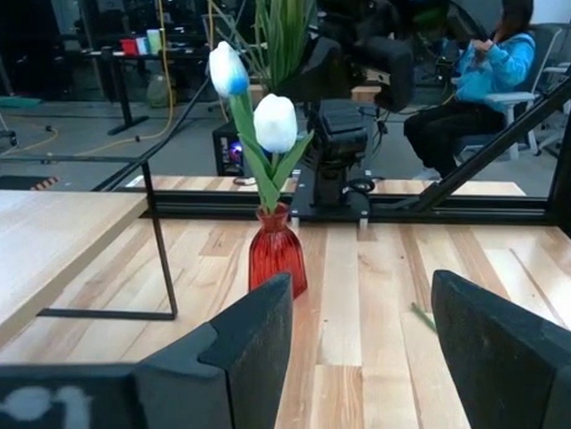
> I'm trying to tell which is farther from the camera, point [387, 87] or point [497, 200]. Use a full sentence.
Measured from the camera, the farther of point [387, 87] and point [497, 200] is point [497, 200].
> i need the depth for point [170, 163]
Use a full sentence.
In camera coordinates, point [170, 163] has a depth of 128.2 inches.
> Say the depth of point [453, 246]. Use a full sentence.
Seen from the camera, point [453, 246] lies at a depth of 21.7 inches.
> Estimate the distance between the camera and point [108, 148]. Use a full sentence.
Point [108, 148] sits 141.4 inches from the camera.
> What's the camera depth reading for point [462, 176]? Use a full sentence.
Measured from the camera, point [462, 176] is 22.7 inches away.
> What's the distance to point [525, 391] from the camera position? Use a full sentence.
The z-distance from the camera to point [525, 391] is 2.4 inches.
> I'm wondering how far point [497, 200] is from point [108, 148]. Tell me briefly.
Straight-line distance, point [108, 148] to point [497, 200]: 139.0 inches.
